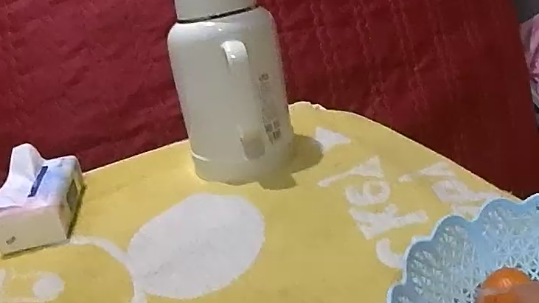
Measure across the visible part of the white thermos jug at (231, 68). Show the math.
Physical size ≈ 11.6 cm
Endpoints: (174, 79), (280, 60)
Size in the image = √((280 − 174)² + (79 − 60)²) = 108 px
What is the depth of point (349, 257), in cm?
36.3
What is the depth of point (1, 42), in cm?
77.1
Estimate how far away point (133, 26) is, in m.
0.862
